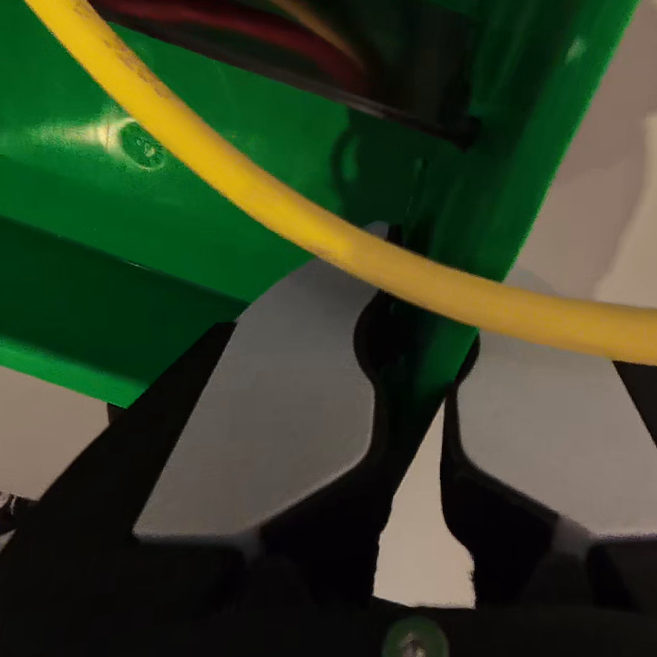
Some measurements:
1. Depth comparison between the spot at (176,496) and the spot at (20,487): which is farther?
The spot at (20,487) sits farther back.
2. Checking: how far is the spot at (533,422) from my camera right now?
Maybe 7.6 centimetres.
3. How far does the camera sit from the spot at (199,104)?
Around 17.6 centimetres.
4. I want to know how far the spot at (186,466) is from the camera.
The depth is 7.8 centimetres.
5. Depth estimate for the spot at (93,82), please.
Approximately 18.7 centimetres.
